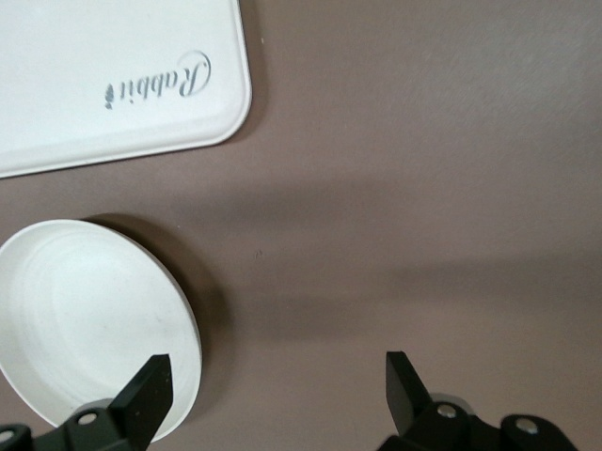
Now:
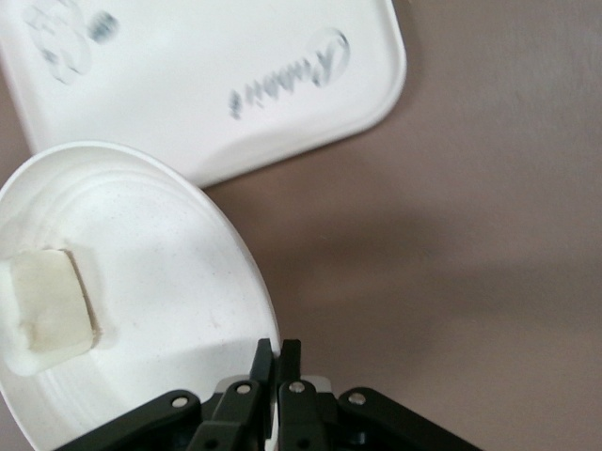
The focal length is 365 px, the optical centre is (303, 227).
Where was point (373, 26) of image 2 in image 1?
[231, 56]
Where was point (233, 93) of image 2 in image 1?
[108, 85]
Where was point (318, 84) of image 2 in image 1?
[183, 93]
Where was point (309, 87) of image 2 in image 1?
[175, 95]
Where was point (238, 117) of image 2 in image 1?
[111, 107]
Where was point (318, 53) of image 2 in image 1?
[186, 69]
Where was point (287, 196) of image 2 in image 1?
[151, 184]
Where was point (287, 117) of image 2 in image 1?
[155, 117]
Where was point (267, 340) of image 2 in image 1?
on the gripper
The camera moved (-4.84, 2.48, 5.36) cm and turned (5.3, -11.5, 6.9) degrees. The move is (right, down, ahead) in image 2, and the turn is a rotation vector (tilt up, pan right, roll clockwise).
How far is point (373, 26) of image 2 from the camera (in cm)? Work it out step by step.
In image 1: (231, 56)
Lens distortion: small
Corrected for the turn = (231, 56) rotated by (-5.3, 11.5, -6.9) degrees = (290, 104)
Shift in x = 290 - 373 = -83 px
Pixels from centre = 290 - 303 = -13 px
Depth = (focal length * move right - pixels from centre * move ahead) / shift = (365 * (-4.84) - (-13) * 5.36) / (-83) = (-1766.6 - (-69.68)) / (-83) = -1696.92 / (-83) = 20.4 cm
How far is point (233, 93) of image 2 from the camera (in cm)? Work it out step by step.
In image 1: (108, 85)
Lens distortion: small
Corrected for the turn = (108, 85) rotated by (-5.3, 11.5, -6.9) degrees = (186, 150)
Shift in y = 150 - 93 = 57 px
Pixels from centre = 150 - 227 = -77 px
Depth = (focal length * move down - pixels from centre * move ahead) / shift = (365 * 2.48 - (-77) * 5.36) / 57 = (905.2 - (-412.72)) / 57 = 1317.92 / 57 = 23.1 cm
